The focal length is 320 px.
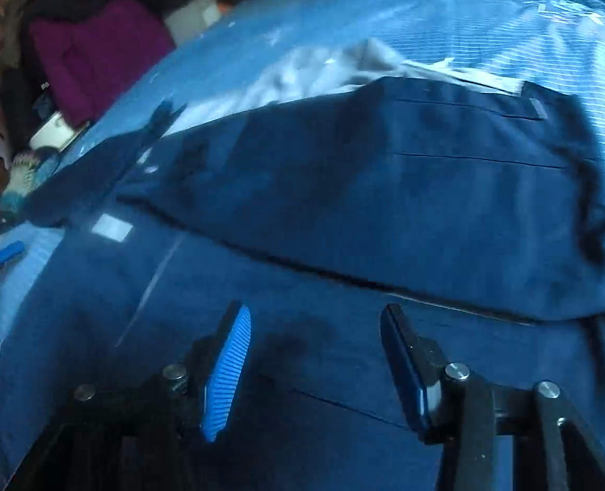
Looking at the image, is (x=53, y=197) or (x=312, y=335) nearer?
(x=312, y=335)

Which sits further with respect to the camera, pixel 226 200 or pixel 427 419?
pixel 226 200

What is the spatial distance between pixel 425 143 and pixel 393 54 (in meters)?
0.196

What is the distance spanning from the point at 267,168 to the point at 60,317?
26.6 centimetres

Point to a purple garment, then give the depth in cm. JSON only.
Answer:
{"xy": [91, 46], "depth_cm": 81.3}

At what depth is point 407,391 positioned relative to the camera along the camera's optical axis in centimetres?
7.8

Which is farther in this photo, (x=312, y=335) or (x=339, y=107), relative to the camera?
(x=339, y=107)

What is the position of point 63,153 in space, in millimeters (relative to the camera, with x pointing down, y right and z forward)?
(-309, -831, 869)

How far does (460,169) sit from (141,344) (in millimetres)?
254

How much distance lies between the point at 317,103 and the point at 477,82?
16.9cm

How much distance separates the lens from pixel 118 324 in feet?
0.753

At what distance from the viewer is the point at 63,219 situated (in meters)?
0.378

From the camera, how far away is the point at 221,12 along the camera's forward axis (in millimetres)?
1124

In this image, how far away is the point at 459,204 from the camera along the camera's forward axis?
0.179 meters

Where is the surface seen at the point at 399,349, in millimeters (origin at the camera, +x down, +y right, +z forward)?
(32, 29, 91)

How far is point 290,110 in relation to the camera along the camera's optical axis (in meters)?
0.304

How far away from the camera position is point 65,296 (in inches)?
11.01

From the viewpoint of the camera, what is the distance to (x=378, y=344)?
0.524ft
